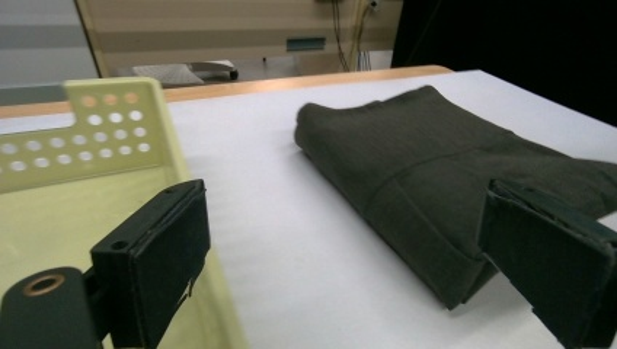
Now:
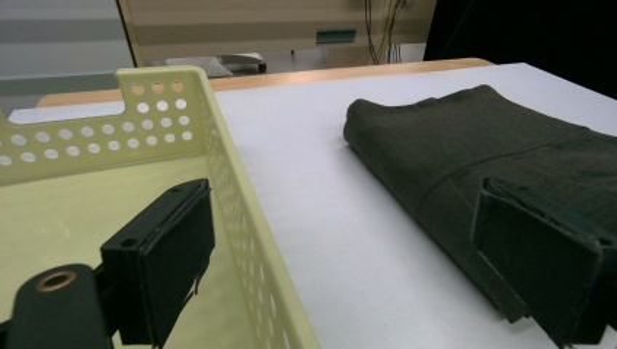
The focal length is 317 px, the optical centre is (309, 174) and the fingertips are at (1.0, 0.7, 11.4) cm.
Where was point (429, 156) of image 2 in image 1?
[375, 158]
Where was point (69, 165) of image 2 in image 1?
[13, 180]
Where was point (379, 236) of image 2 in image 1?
[332, 240]
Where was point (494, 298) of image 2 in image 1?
[435, 289]
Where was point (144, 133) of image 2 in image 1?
[97, 145]
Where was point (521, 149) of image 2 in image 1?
[457, 150]
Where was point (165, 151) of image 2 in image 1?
[120, 164]
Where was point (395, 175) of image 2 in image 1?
[344, 176]
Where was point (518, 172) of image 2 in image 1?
[454, 172]
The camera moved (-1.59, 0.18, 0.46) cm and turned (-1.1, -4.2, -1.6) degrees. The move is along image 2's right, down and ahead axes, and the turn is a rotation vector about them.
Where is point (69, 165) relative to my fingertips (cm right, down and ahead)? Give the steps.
Same point in image 1: (13, 180)
Lens distortion: small
With the camera's turn undone = (13, 180) rotated by (1.1, 4.2, 1.6) degrees = (54, 166)
Parallax in x = 54 - 69 = -15 px
Pixels from centre = 54 - 309 = -255 px
Depth = (focal length * move right - pixels from centre * move ahead) / parallax = (317 * (-1.59) - (-255) * 0.46) / (-15) = (-504.03 - (-117.3)) / (-15) = -386.73 / (-15) = 25.8 cm
Right of the camera ≈ -19.8 cm
Down from the camera ≈ -0.8 cm
Offset = (right, down, depth) - fingertips = (-19.8, -0.8, 25.8) - (1.0, 0.7, 11.4) = (-20.8, -1.5, 14.4) cm
Would the fingertips close on that exact spot? no
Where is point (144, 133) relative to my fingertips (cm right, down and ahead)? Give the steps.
Same point in image 1: (97, 145)
Lens distortion: small, but there's too little parallax to triangulate reliably
Depth by eye ≈ 27.3 cm
Right of the camera = (x - centre x) * depth / focal length = (144 - 309) * 27.3 / 317 = -14.2 cm
Down from the camera = (y - centre y) * depth / focal length = (133 - 174) * 27.3 / 317 = -3.5 cm
Offset = (right, down, depth) - fingertips = (-14.2, -3.5, 27.3) - (1.0, 0.7, 11.4) = (-15.2, -4.2, 15.9) cm
Would the fingertips close on that exact spot? no
